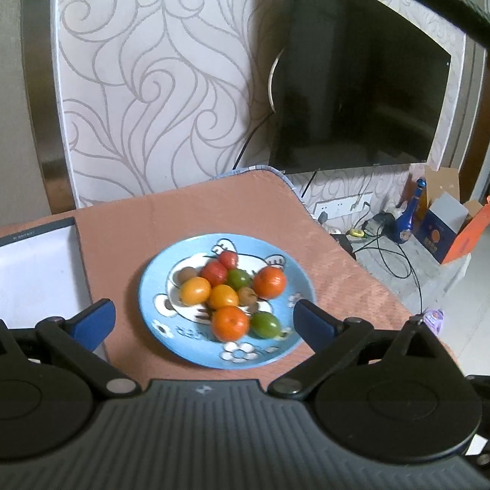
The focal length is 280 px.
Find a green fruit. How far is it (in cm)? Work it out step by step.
Pixel: (265, 325)
Endpoints: (250, 326), (280, 324)
Apparent size = √((280 − 250)² + (326 − 324)²) = 30 px
Real size ≈ 3.2 cm
Depth = focal length × real size / apparent size = 280 × 3.2 / 30 = 29.9 cm
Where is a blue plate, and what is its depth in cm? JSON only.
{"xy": [296, 271], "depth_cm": 34.6}
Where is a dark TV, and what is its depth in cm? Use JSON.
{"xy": [357, 94], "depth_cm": 61.3}
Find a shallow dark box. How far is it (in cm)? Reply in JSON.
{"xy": [29, 279], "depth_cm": 34.5}
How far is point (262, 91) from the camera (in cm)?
61.0
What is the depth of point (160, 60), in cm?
48.8
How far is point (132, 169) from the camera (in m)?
0.61
